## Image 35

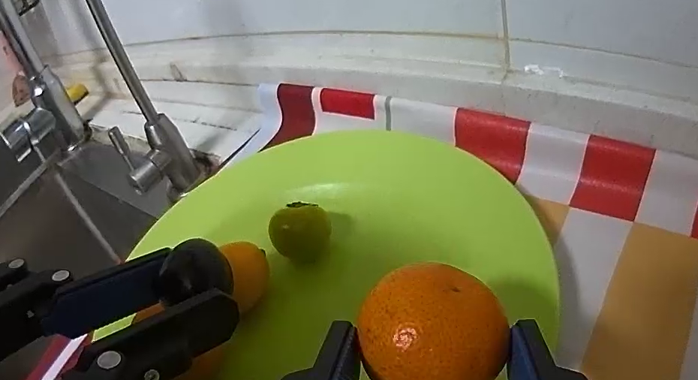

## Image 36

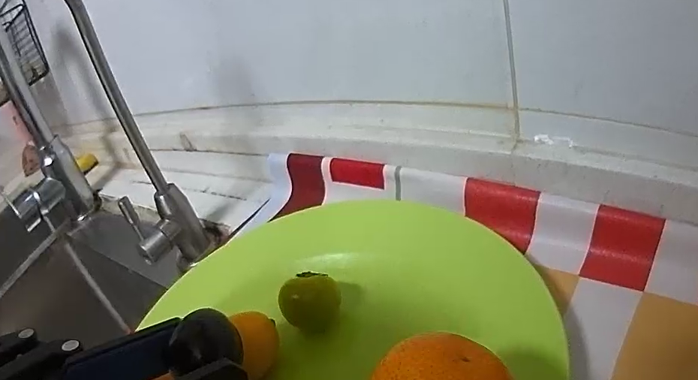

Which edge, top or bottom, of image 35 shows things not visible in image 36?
Bottom
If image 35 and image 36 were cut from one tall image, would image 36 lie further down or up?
Up
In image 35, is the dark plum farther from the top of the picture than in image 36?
No
